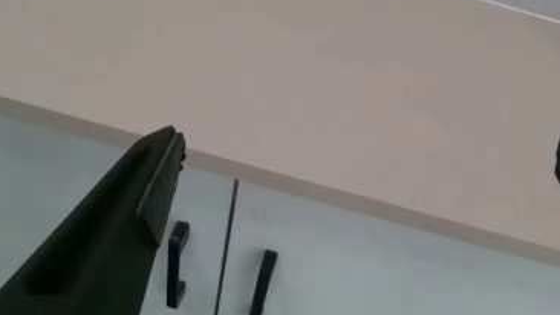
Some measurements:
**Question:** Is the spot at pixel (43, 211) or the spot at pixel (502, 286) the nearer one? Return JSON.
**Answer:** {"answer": "spot at pixel (502, 286)"}

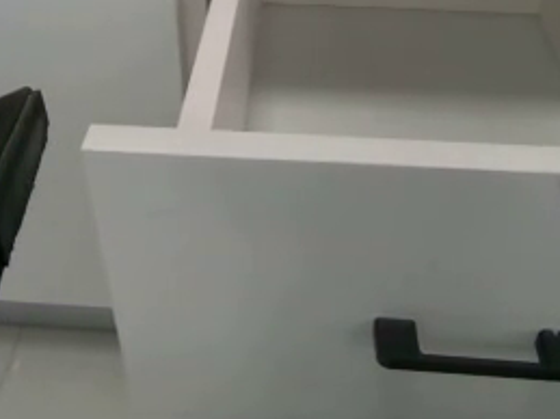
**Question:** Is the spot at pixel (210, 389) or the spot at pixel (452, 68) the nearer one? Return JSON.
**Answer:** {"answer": "spot at pixel (210, 389)"}

